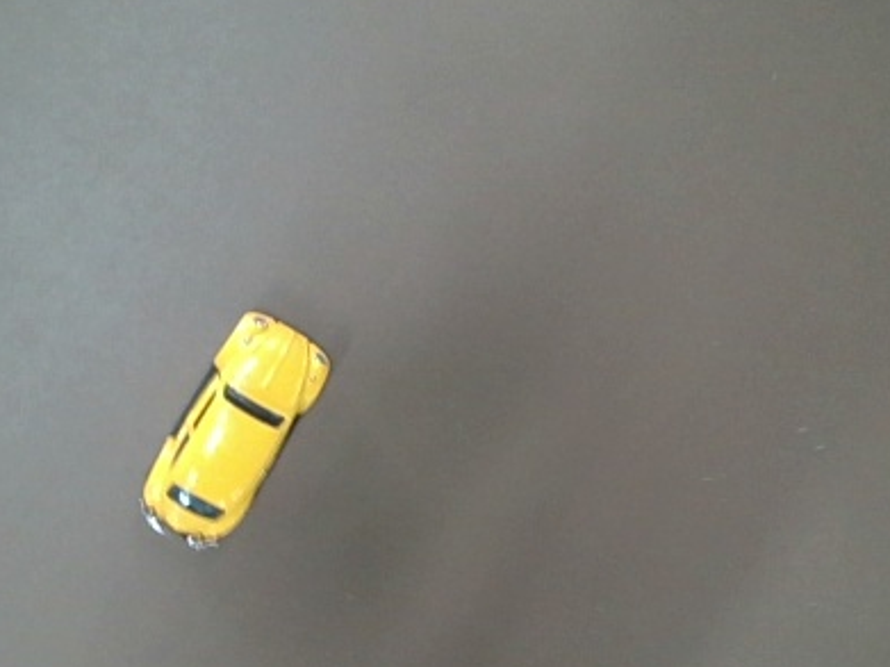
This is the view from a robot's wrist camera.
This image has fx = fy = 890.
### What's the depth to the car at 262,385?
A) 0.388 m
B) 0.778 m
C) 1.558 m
A)

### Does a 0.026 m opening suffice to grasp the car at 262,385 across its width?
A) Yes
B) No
B)

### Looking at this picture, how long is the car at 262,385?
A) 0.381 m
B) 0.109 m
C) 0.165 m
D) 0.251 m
B)

